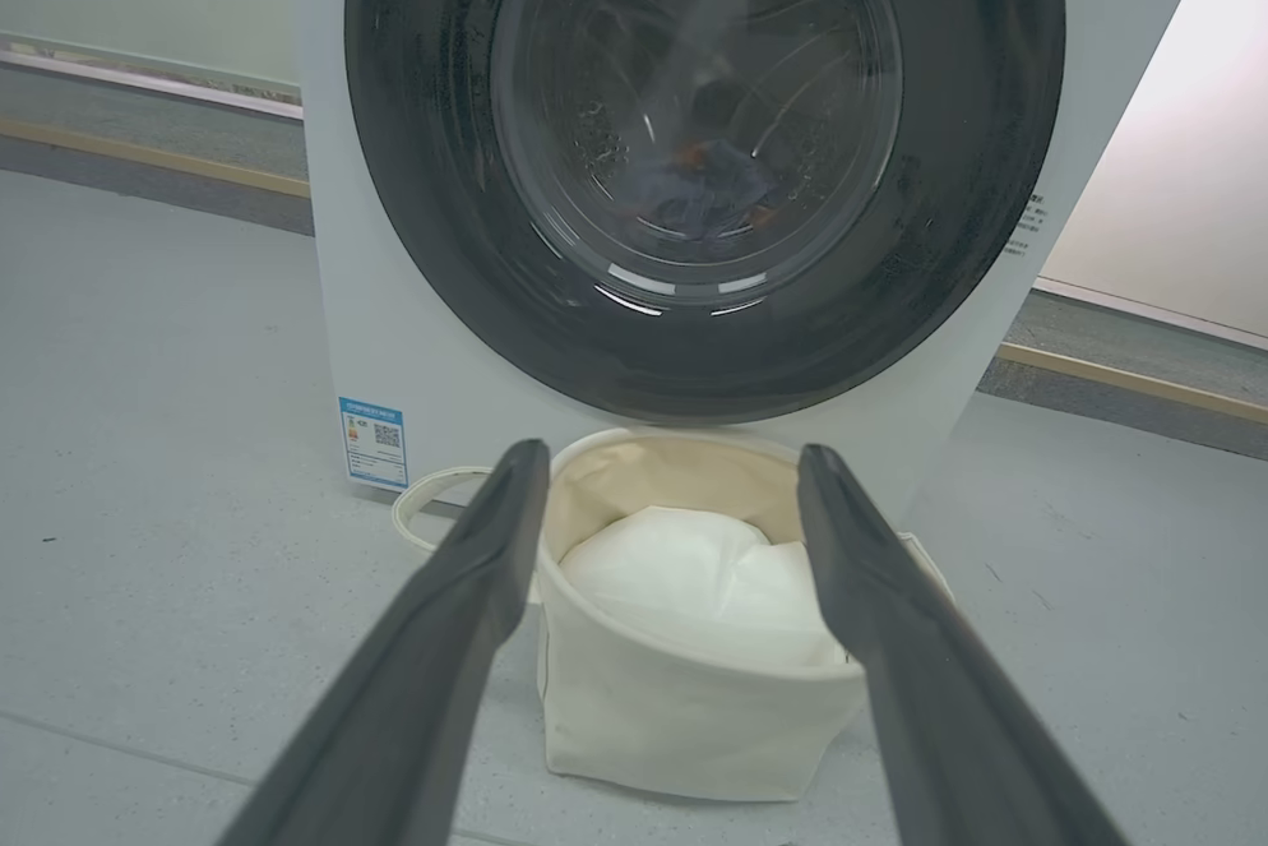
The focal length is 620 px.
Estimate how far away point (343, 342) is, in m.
0.577
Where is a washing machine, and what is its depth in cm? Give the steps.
Pixel: (586, 281)
Opposite edges: (317, 232), (1058, 232)
Size in pixels = 1058 − 317 = 741 px
Real size ≈ 60.2 cm
Depth = focal length × real size ÷ size in pixels = 620 × 60.2 ÷ 741 = 50.4 cm
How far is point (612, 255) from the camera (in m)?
0.519
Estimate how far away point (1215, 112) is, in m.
1.216
